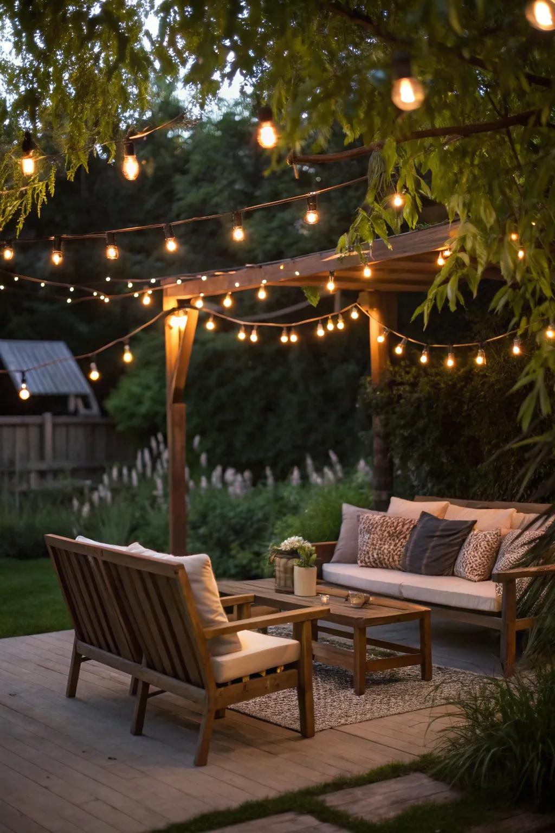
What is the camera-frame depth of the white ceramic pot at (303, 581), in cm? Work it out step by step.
Edge pixels: (304, 567), (304, 597)
True size across the view ~ 18.1 cm
Size in pixels = 597 - 567 = 30 px
Focal length ~ 1030 px
Distance from the camera = focal length * true size / size in pixels = 1030 * 18.1 / 30 = 621.4 cm
